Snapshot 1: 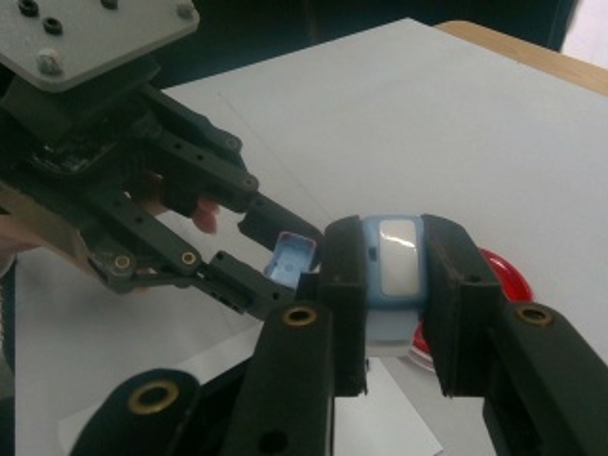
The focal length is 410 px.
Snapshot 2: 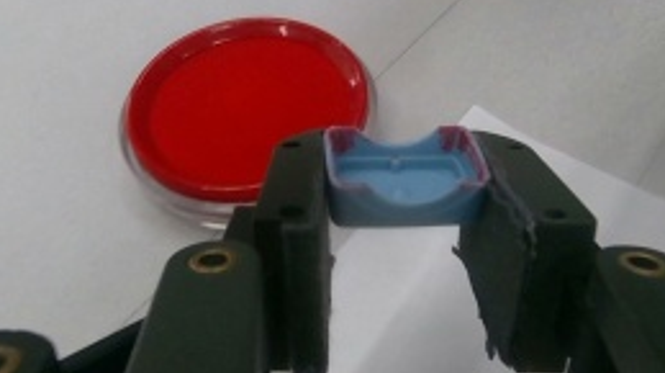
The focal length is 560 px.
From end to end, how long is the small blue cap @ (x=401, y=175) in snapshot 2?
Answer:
0.023m
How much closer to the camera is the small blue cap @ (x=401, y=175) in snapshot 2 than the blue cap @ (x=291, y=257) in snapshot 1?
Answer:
0.095m
